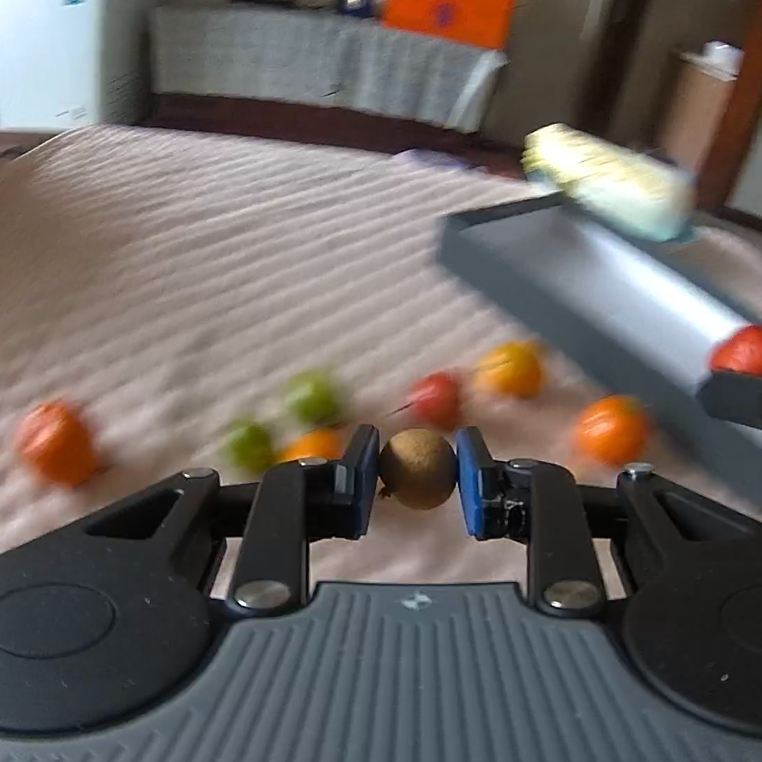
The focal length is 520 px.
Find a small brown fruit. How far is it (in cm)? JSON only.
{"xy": [418, 460], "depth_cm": 13.1}
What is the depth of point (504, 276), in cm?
35.4
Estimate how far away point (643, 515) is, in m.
0.080
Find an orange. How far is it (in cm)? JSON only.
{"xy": [52, 441], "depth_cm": 17.6}
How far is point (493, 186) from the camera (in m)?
0.585
